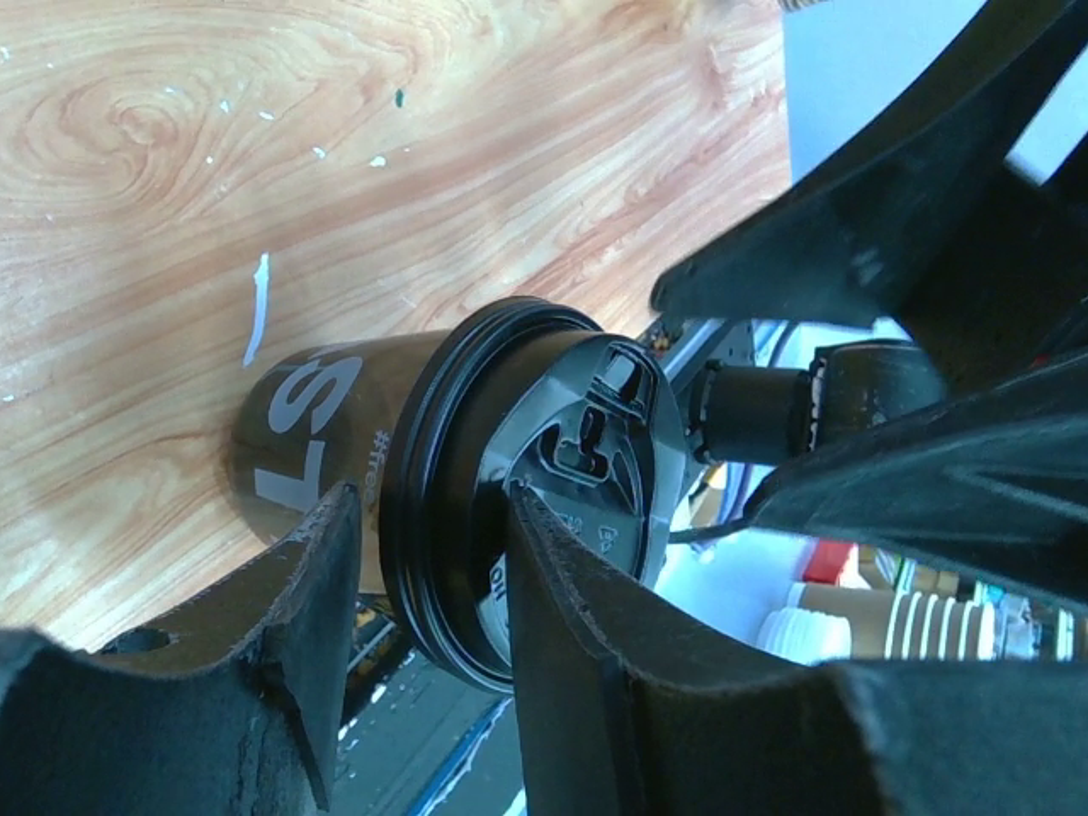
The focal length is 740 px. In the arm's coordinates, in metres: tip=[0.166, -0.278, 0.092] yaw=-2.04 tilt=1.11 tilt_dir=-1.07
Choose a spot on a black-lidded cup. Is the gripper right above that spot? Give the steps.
Black-lidded cup: at (437, 415)
Going straight down, the gripper lands at: (199, 461)
Gap right in the picture ≈ -0.005 m (measured parallel to the ground, though from here the point appears right of the landing spot)
Gap up in the picture ≈ 0.018 m
Picture right, in the arm's axes = (cos(yaw), sin(yaw)) = (cos(-2.04), sin(-2.04)) = (-0.452, -0.892)
Picture up, in the arm's axes = (-sin(yaw), cos(yaw)) = (0.892, -0.452)
Move = gap right × picture right + gap up × picture up = -0.005 × (-0.452, -0.892) + 0.018 × (0.892, -0.452) = (0.018, -0.004) m
Target = tip + move = (0.166, -0.278) + (0.018, -0.004) = (0.184, -0.282) m
Distance to move = √(0.018² + (-0.004)²) = 0.018 m
Lined up (within 0.02 m)? 0.018 < 0.02, so yes
